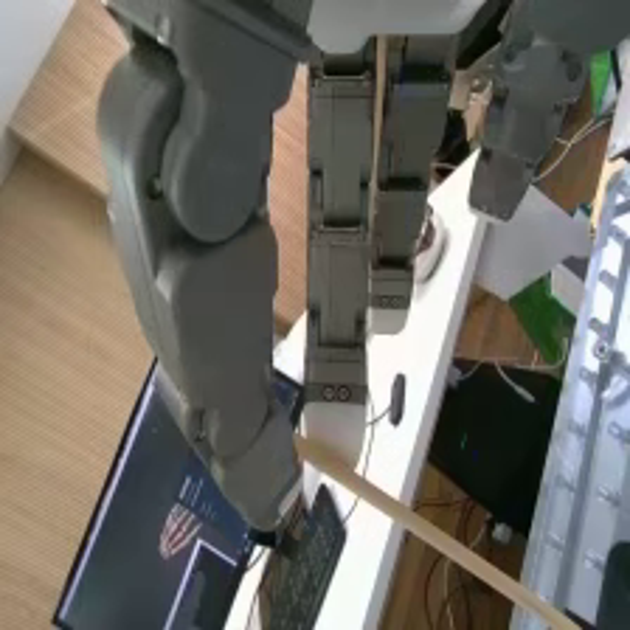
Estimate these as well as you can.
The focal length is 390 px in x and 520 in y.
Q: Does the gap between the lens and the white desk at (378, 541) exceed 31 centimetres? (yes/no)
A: yes
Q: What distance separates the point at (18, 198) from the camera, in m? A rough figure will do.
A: 2.31 metres
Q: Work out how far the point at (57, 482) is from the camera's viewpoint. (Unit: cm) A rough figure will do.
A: 221 centimetres
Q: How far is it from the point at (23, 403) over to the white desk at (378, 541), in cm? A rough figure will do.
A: 249 centimetres
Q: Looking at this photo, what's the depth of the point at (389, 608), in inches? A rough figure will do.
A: 63 inches
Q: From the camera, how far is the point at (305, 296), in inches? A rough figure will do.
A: 95 inches
